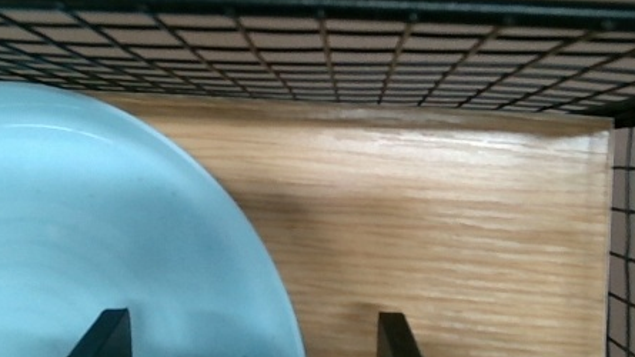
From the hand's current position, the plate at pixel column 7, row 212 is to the left.
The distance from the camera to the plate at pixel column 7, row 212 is 17.3 cm.
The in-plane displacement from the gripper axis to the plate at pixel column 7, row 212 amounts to 8.0 cm to the left and 3.4 cm up.
